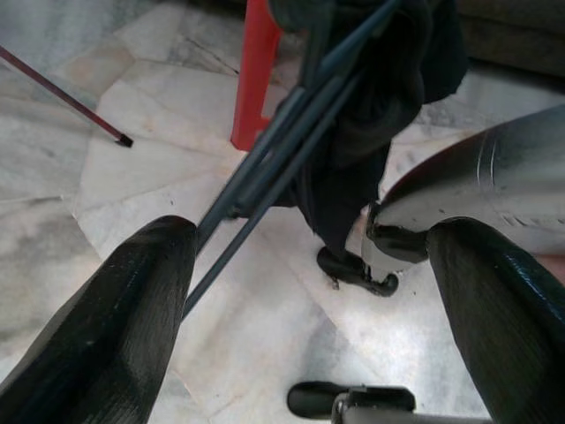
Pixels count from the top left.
[request] Distance of pixel (137, 49) from the lens? A rough figure will do. Tell me briefly.
[reply] It's about 941 mm away.
[request] Order pixel (117, 23) and pixel (213, 399) by distance to the camera: which is closest? Tell me briefly.
[reply] Should be pixel (213, 399).
[request] distance from pixel (291, 384) to pixel (296, 238)? A rough figure will do. Tell me briefly.
[reply] About 297 mm apart.
[request] At what distance from the camera does pixel (161, 246) appear? A rough figure will do. Tell me briefly.
[reply] Roughly 76 mm.
